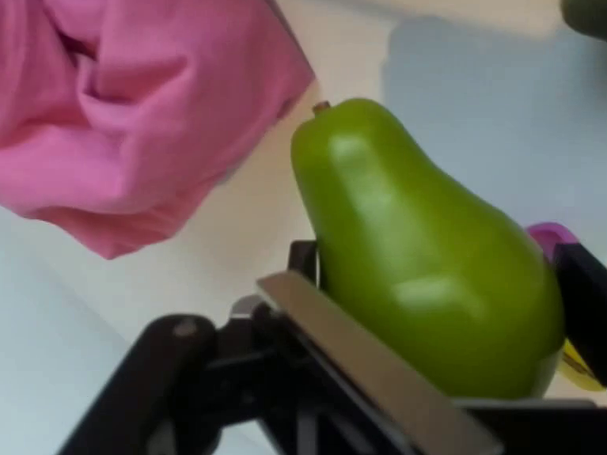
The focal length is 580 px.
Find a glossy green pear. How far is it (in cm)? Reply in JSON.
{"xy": [390, 203], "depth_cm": 14.1}
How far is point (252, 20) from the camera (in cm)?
23.9
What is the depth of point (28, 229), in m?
0.567
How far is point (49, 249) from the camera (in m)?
0.570
